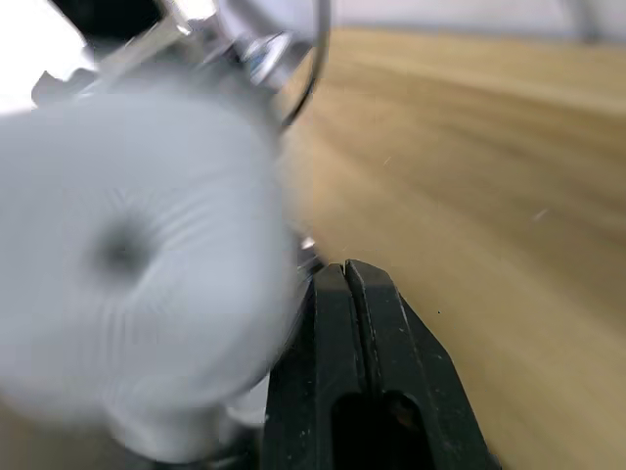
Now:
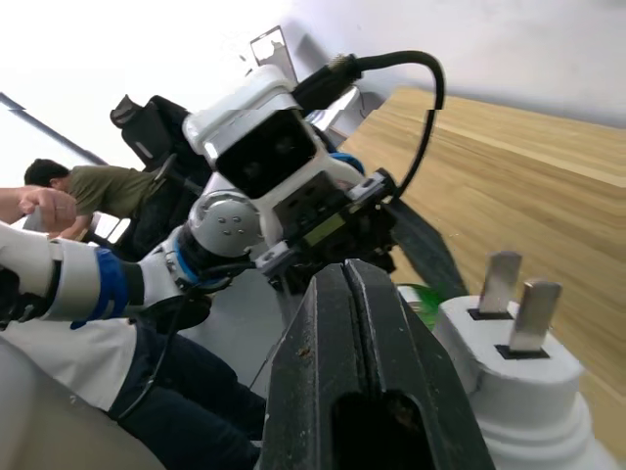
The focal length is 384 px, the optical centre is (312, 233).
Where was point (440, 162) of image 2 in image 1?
[369, 96]
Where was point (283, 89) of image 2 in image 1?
out of view
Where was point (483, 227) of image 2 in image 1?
[408, 151]
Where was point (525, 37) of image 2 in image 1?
out of view
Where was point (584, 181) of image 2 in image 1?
[494, 94]
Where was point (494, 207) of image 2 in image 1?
[417, 130]
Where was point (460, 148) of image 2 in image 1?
[384, 79]
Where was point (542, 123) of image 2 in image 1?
[457, 45]
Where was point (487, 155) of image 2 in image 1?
[409, 82]
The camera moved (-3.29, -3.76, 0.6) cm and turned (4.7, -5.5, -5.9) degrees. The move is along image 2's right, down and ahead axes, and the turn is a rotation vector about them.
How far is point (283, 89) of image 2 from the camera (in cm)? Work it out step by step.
Match in image 1: out of view, so can't triangulate
Depth by eye ~ 15.6 cm
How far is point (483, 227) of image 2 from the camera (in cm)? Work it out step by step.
Match in image 1: (408, 151)
Lens distortion: small
Corrected for the turn = (408, 151) rotated by (-4.7, 5.5, 5.9) degrees = (453, 194)
Parallax in y = 194 - 227 = -33 px
Pixels from centre = 194 - 233 = -39 px
Depth = (focal length * move down - pixels from centre * move ahead) / parallax = (384 * (-3.76) - (-39) * 0.6) / (-33) = (-1443.84 - (-23.4)) / (-33) = -1420.44 / (-33) = 43.0 cm
